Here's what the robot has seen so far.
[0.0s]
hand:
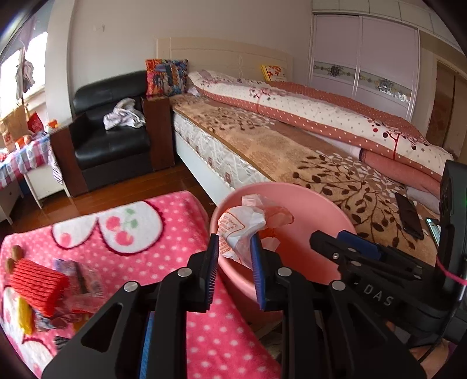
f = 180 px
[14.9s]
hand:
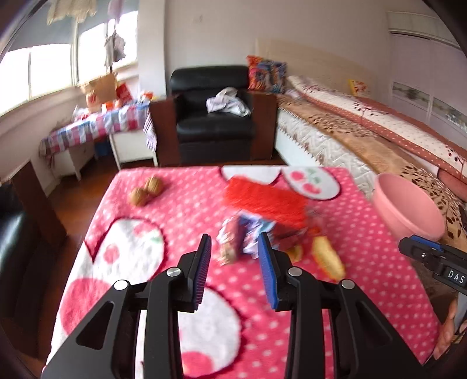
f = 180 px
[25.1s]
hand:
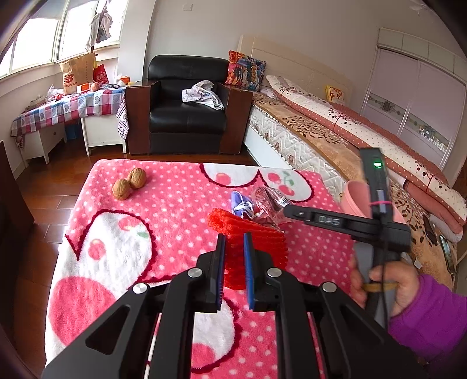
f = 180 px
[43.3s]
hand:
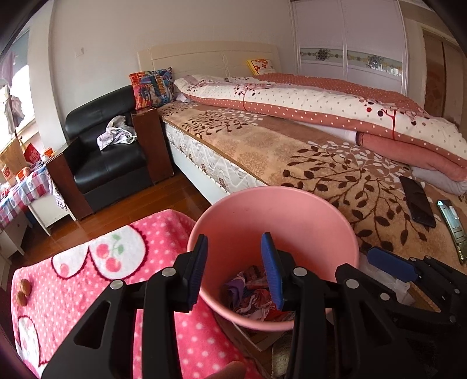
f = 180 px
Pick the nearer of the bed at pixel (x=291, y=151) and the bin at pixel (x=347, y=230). The bin
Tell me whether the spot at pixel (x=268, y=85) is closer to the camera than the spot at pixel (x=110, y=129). Yes
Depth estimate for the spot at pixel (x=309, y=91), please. Approximately 486 millimeters
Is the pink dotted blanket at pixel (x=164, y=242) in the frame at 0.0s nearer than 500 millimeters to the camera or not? Yes
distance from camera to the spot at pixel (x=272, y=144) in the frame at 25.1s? Approximately 1031 millimeters
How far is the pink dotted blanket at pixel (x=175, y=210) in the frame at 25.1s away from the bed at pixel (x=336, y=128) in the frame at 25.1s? Approximately 946 millimeters
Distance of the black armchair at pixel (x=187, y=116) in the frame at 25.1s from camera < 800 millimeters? No
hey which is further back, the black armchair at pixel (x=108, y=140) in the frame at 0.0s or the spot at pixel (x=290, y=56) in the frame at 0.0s The spot at pixel (x=290, y=56) in the frame at 0.0s
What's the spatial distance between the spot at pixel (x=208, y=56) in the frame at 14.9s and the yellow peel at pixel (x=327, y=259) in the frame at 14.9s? Approximately 1920 millimeters
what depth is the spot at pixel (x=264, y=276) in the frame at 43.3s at Approximately 348 millimeters
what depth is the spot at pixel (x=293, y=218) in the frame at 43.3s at Approximately 306 millimeters
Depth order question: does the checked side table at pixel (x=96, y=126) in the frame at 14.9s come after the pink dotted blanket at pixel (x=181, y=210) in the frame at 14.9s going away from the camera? Yes
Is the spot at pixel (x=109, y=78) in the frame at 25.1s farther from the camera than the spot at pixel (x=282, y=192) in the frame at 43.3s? Yes
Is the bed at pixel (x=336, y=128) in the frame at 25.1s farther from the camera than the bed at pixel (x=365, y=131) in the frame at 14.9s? Yes
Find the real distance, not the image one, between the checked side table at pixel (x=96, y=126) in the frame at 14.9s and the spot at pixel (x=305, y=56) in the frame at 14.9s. Approximately 2086 millimeters
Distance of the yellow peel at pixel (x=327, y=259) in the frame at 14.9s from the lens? Approximately 189 millimeters
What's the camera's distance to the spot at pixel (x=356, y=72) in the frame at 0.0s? Approximately 1626 millimeters
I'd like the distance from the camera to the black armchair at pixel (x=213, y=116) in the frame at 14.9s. Approximately 1218 millimeters
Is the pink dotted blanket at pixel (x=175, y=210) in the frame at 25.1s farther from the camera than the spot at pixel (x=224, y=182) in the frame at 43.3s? No
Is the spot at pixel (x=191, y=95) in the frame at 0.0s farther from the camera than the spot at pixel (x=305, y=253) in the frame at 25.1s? Yes
